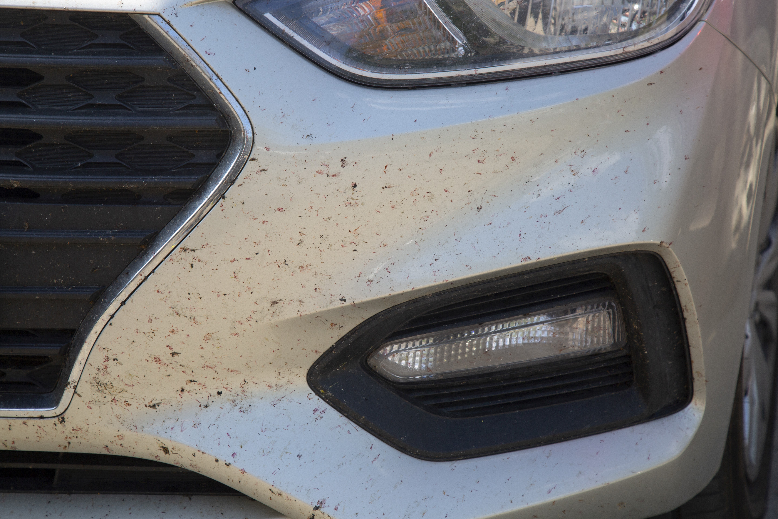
Question: how far away is the fog light lens seen at 503,342 from the camera in this shot
In cm, please. A rough figure will do.
Answer: Roughly 60cm from the viewpoint.

Question: What distance separates the black fog light bezel seen at 547,407 from the black plastic vent slat seen at 504,303 (cm)? A rough figure will do.
Answer: 8cm

Question: depth of the black plastic vent slat seen at 504,303
In cm, please. A rough figure will do.
Answer: Roughly 59cm.

Question: the depth at the black fog light bezel seen at 547,407 (cm)? A rough figure will do.
Answer: The depth is 61cm.

